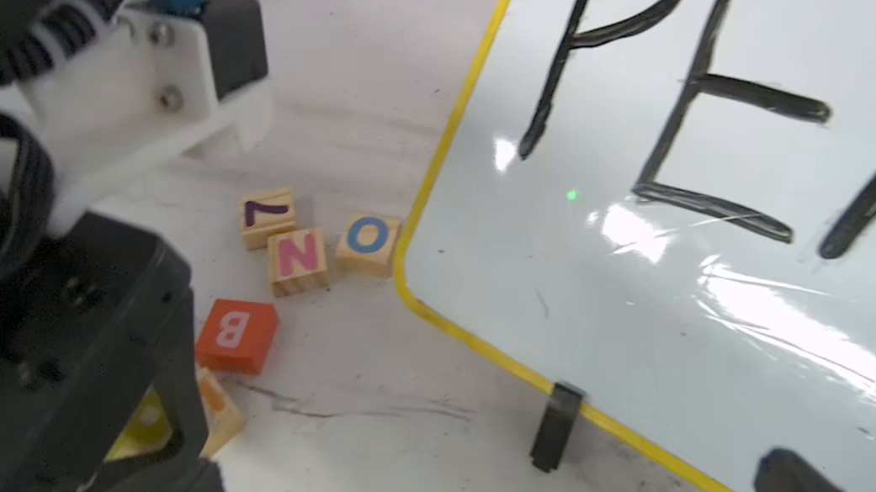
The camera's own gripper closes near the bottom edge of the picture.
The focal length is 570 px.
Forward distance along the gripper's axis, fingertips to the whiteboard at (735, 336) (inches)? 4.8 inches
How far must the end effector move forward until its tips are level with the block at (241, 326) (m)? 0.154 meters
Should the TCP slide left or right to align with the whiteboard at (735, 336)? Right
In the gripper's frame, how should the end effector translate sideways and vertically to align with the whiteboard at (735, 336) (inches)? Right by 4.2 inches and down by 3.1 inches
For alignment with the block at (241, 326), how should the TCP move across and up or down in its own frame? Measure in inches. Left by 4.8 inches and down by 4.2 inches
